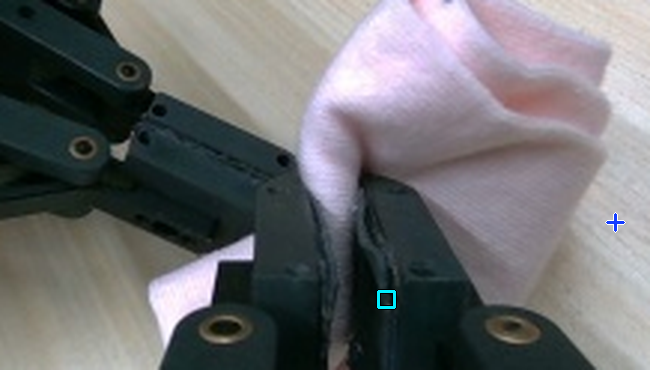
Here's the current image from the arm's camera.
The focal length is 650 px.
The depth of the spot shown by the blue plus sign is 5.4 inches.
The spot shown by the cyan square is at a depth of 2.9 inches.
